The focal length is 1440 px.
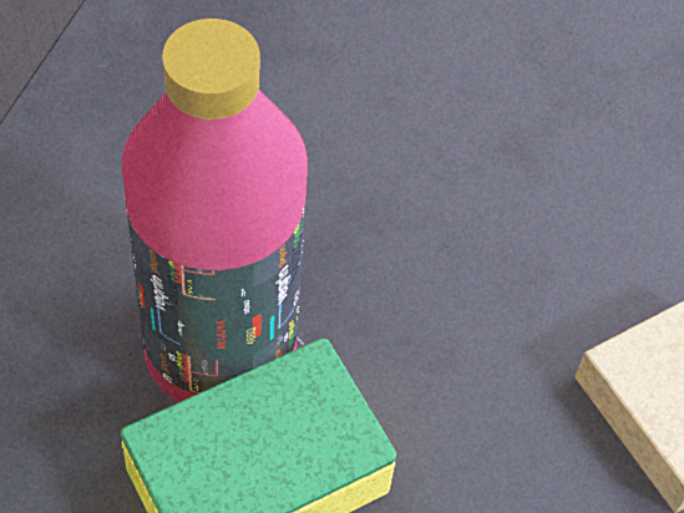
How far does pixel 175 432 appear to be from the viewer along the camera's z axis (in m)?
0.543

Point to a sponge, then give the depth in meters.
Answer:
(257, 461), 0.539 meters

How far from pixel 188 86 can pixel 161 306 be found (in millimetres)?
115

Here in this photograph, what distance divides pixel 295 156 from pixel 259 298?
0.059m

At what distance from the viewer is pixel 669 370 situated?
583 mm

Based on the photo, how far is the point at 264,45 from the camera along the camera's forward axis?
2.267 ft

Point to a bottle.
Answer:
[214, 214]

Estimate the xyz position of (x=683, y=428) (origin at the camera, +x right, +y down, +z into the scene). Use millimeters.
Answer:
(133, 67, 569)

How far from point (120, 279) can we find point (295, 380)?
105 millimetres

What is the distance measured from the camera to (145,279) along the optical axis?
0.521m

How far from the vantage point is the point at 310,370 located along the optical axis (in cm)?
56.0

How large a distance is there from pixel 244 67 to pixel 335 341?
0.191 m

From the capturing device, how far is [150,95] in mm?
671

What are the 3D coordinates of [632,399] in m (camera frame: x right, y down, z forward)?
(0.115, 0.056, 0.575)

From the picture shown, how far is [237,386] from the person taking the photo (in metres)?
0.554

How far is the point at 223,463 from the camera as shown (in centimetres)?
53.7
